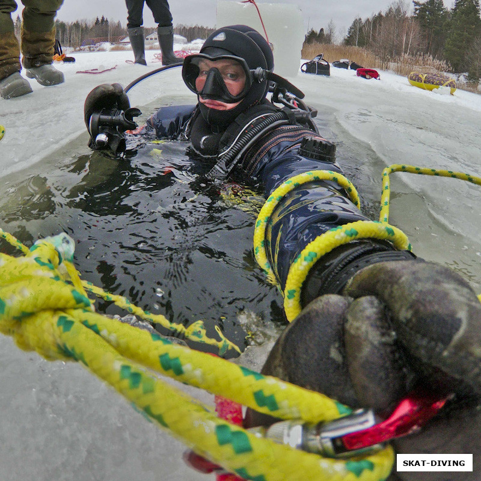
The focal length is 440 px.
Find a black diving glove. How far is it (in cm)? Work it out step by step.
Pixel: (105, 103)
Edge pixels: (88, 145), (118, 83)
Apparent size = √((118 - 88)² + (145 - 83)²) = 69 px
Actual size ≈ 14.6 cm
Depth = focal length · actual size / apparent size = 440 · 14.6 / 69 = 93.1 cm
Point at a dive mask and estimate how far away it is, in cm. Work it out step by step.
Pixel: (217, 77)
Edge pixels: (182, 69), (251, 84)
Apparent size = √((251 - 182)² + (84 - 69)²) = 71 px
Actual size ≈ 14.9 cm
Depth = focal length · actual size / apparent size = 440 · 14.9 / 71 = 92.3 cm
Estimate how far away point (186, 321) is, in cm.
59.6
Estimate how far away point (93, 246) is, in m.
0.691
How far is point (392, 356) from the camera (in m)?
0.390
